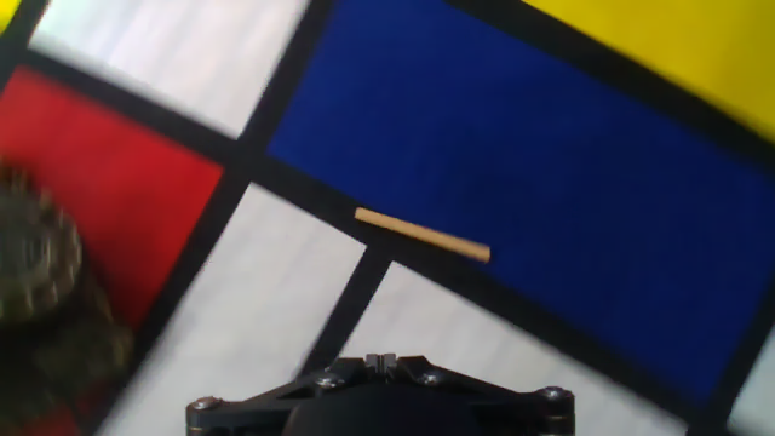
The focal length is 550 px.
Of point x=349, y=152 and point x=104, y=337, point x=104, y=337 is higher.
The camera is 0.40 m above the work surface.
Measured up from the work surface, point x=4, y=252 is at 0.09 m.
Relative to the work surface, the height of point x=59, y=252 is 0.07 m.
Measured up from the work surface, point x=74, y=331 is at 0.05 m.
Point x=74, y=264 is 0.07 m above the work surface.
